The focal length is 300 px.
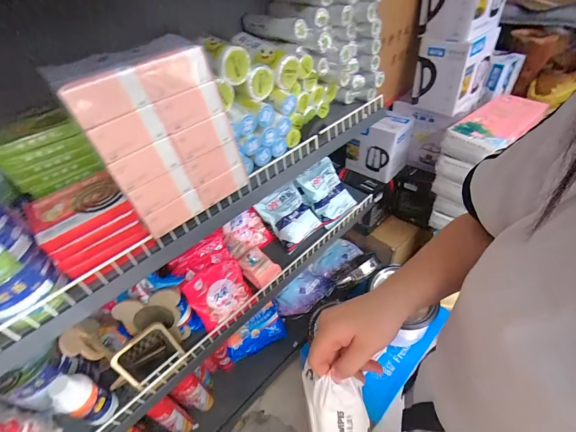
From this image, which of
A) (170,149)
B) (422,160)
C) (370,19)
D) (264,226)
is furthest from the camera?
(422,160)

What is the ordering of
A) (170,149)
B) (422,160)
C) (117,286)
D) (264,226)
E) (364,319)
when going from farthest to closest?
(422,160) → (264,226) → (117,286) → (170,149) → (364,319)

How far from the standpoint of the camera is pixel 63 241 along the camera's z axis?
471 millimetres

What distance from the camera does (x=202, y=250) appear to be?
85.3 cm

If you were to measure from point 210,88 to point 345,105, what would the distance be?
0.526 m

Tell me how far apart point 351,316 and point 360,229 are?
97.6 cm

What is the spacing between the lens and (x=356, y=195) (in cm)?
112.5

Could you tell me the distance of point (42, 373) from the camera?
0.612 m

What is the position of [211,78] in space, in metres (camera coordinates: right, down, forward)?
(-0.126, -0.226, 0.490)

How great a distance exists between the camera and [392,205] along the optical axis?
1243 mm

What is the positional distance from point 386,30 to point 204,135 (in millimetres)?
676

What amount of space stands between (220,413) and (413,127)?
126.7 centimetres

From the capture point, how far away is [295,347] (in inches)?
46.24

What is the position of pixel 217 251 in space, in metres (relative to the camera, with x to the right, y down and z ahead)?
(-0.205, 0.103, 0.871)

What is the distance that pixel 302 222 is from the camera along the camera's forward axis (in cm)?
100.0

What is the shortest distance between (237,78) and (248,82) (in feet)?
0.099

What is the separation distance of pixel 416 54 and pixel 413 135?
0.913ft

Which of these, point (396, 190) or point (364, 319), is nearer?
point (364, 319)

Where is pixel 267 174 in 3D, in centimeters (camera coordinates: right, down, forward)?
(-4.7, -9.5, 69.0)

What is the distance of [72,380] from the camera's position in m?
0.612

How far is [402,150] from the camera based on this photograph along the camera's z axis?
1150mm

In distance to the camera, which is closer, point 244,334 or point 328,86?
point 328,86

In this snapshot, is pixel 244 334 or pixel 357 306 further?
pixel 244 334
